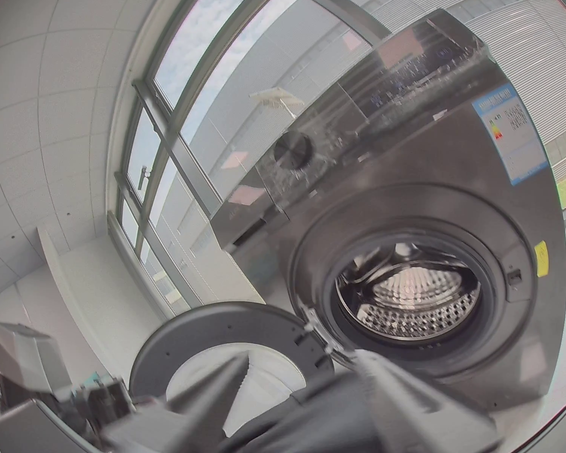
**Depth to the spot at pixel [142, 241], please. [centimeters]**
279.8 cm.

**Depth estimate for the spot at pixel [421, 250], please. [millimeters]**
Looks like 473 mm.

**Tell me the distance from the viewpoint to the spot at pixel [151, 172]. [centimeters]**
The camera is 195.3 cm from the spot at pixel [151, 172].

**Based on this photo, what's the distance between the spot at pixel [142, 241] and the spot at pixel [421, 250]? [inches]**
Around 139.0 in, point to point.

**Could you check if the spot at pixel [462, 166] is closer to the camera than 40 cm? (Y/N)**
Y.

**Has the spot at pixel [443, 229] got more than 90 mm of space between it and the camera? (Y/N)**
Y.

